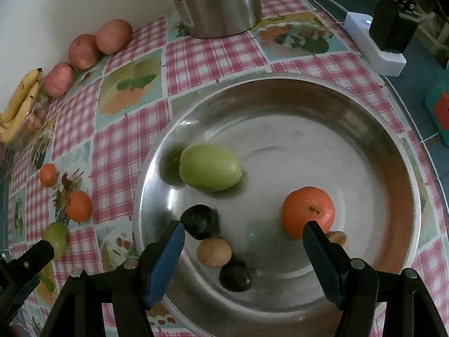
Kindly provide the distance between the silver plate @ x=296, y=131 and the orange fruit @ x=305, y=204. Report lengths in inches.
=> Roughly 3.0 in.
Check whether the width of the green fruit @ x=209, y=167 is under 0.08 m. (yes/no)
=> Yes
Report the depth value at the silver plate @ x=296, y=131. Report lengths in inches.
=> Roughly 7.0 in.
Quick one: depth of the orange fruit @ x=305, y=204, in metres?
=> Approximately 0.129 m.
